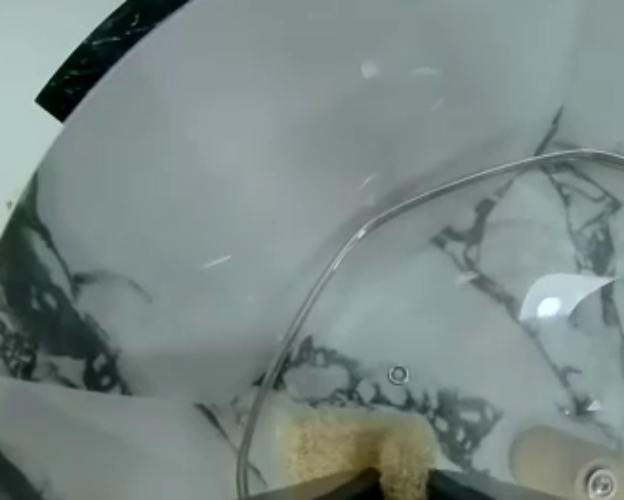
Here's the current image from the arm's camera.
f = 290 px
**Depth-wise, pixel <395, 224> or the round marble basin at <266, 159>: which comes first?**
the round marble basin at <266, 159>

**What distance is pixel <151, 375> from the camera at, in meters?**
0.139 meters

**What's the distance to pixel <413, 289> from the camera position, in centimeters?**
17.0 centimeters

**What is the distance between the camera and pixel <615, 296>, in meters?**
0.110 meters

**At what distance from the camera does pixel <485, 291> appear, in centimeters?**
14.9 centimeters

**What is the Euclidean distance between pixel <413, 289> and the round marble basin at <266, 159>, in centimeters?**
11.5 centimeters

